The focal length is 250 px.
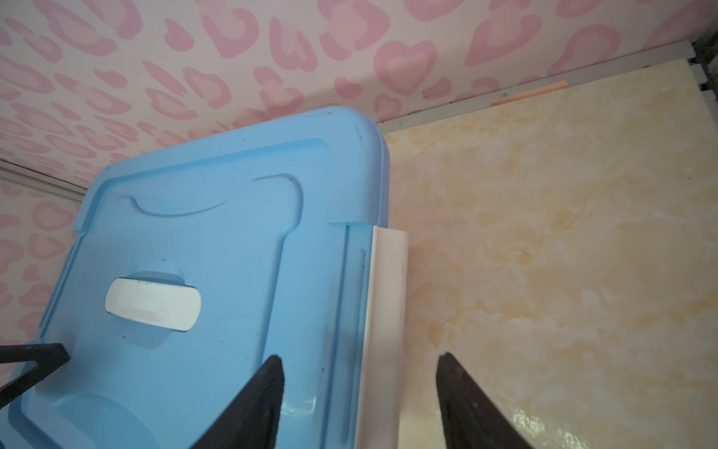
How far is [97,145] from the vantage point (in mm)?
495

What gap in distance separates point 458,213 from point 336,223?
197 millimetres

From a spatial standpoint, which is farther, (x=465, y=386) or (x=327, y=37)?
(x=327, y=37)

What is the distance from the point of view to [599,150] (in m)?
0.243

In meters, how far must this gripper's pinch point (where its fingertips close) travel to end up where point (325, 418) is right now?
0.028

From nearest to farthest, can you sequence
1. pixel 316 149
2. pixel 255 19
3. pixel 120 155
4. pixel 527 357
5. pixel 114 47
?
pixel 316 149 → pixel 527 357 → pixel 255 19 → pixel 114 47 → pixel 120 155

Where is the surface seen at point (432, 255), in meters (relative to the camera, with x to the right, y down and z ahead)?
(0.083, 0.032, 0.279)

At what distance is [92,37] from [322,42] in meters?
0.273

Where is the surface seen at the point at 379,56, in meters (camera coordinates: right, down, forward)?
(0.026, -0.183, 0.293)

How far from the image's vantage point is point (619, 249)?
0.709 feet

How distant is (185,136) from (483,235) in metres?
0.504

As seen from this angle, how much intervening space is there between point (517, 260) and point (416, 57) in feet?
0.774

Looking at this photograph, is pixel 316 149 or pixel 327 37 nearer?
pixel 316 149

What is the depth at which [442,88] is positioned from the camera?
32.7 centimetres

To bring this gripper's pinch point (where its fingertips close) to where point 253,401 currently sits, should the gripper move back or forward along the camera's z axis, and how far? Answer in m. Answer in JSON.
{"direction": "back", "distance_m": 0.024}

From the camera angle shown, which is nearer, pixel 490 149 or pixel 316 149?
pixel 316 149

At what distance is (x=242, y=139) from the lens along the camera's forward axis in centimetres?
17.6

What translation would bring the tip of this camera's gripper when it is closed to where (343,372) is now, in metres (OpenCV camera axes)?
(-0.004, 0.008, 0.012)

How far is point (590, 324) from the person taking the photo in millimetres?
210

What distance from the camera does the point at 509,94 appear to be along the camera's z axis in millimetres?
305

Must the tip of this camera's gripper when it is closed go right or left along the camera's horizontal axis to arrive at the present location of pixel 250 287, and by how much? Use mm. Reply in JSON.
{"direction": "left", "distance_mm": 58}

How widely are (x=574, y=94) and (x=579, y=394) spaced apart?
0.887 ft

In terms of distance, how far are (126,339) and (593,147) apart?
0.421 metres

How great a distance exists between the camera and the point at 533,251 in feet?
0.791

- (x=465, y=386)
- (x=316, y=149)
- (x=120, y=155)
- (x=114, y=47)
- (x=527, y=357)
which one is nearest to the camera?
(x=465, y=386)

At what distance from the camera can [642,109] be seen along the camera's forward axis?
23.8 cm

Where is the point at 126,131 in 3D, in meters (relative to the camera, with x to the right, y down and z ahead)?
(-0.413, -0.157, 0.450)
